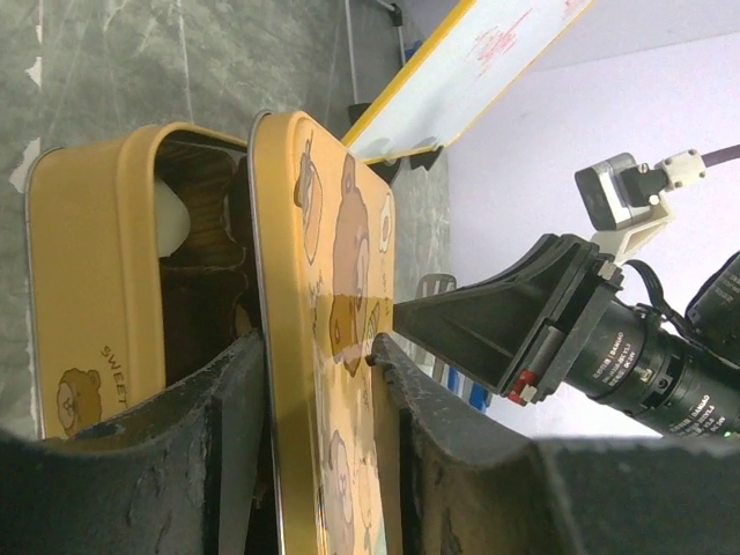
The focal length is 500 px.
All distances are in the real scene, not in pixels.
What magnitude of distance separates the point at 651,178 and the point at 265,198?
0.776 ft

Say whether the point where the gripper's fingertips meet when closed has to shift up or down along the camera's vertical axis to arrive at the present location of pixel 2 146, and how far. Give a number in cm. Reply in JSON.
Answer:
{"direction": "up", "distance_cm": 6.2}

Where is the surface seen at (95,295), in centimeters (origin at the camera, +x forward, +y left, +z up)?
(13.9, 7.9, -0.5)

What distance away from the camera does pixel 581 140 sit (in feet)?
2.331

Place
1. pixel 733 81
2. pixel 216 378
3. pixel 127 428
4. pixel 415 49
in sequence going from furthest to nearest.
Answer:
pixel 733 81 → pixel 415 49 → pixel 216 378 → pixel 127 428

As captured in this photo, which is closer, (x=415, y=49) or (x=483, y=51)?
(x=483, y=51)

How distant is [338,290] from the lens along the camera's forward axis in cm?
17.4

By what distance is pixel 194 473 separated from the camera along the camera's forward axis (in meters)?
0.074

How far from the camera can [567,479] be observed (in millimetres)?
33

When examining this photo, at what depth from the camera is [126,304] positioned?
136 mm

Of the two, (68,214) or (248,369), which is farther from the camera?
(68,214)

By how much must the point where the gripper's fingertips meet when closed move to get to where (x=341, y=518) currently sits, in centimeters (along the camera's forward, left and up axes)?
(1.2, -0.6, -6.0)

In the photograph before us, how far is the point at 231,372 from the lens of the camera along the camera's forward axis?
0.345 feet

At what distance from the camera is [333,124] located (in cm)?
38.5

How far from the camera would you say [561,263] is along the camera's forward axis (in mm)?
287

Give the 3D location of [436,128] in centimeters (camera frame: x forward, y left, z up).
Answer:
(47.8, -6.2, 14.1)

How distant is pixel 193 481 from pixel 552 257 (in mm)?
257

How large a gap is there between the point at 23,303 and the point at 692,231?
721 mm

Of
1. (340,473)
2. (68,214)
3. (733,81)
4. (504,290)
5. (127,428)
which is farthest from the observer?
(733,81)

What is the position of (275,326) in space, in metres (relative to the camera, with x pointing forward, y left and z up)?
(0.139, 0.027, -0.014)

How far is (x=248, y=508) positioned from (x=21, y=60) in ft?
0.539

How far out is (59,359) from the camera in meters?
0.146

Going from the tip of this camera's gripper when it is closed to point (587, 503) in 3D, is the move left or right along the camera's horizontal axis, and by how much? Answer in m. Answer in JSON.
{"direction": "right", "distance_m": 0.029}

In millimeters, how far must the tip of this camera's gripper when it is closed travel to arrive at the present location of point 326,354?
8

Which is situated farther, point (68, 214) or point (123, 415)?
point (68, 214)

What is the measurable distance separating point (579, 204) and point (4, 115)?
2.252 ft

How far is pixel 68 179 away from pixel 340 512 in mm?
131
